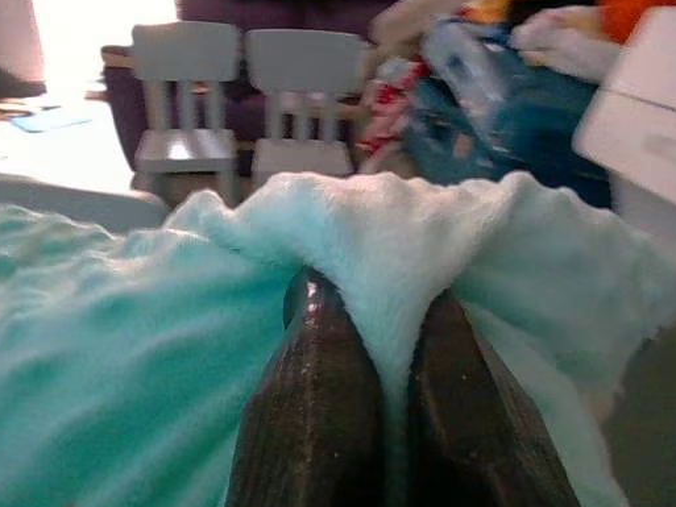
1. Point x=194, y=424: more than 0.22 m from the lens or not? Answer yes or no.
No
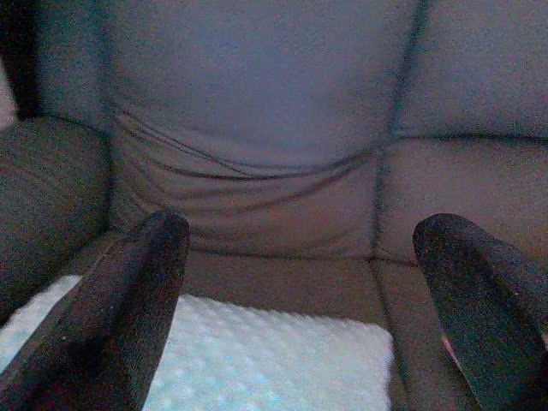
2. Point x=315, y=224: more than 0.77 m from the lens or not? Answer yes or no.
No
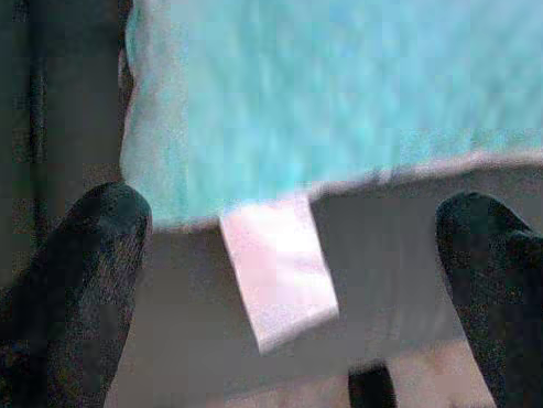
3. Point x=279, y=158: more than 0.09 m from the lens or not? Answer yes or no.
Yes
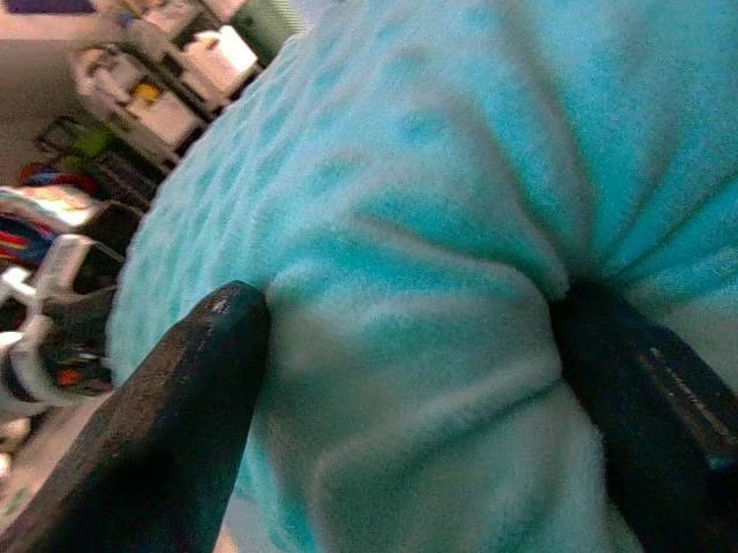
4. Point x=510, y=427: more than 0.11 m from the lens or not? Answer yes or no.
No
